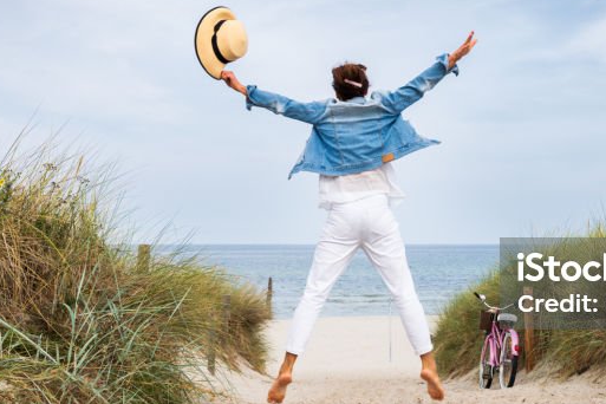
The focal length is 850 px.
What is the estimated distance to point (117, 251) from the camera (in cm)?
623

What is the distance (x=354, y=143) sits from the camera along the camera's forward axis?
5226 millimetres

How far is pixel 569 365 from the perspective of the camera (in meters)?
7.77

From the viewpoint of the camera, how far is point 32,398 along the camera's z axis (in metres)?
4.67

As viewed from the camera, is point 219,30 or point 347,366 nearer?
point 219,30

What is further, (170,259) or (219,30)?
(170,259)

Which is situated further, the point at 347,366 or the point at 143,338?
the point at 347,366

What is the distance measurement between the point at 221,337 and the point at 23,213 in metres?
4.67

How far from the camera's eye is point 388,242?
5168 mm

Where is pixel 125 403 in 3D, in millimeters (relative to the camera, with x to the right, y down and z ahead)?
(-1012, 1157, 5086)

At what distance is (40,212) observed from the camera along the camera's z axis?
5872mm

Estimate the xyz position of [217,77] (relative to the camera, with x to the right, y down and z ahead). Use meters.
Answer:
(-0.51, -0.76, 5.17)

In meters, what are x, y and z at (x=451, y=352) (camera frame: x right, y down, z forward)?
(1.89, 1.90, 10.71)

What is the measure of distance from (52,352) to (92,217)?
1.23 meters

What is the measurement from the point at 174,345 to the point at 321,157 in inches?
61.8

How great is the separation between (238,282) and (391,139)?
8456 mm

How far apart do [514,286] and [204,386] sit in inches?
178

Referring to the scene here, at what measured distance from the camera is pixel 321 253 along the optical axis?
5253mm

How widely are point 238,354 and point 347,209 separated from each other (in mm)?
6470

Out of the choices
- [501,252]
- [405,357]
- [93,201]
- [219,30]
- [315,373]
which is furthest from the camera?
[405,357]

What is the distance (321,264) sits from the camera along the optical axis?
5.20 m

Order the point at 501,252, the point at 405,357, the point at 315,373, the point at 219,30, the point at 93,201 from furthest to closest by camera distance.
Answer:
the point at 405,357
the point at 315,373
the point at 501,252
the point at 93,201
the point at 219,30

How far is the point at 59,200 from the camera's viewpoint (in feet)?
19.7
